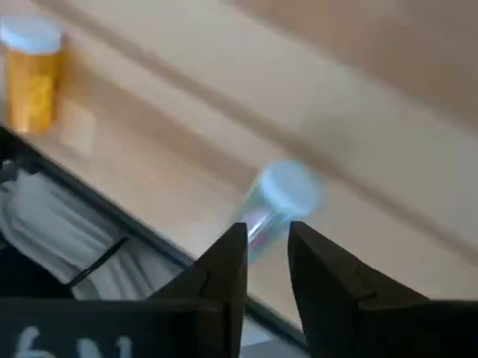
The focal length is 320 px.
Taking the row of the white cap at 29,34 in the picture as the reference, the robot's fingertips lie below it.
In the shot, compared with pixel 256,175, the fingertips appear lower.
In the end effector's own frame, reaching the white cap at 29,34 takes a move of 11.5 cm to the left, 6.8 cm up and 7.9 cm forward.
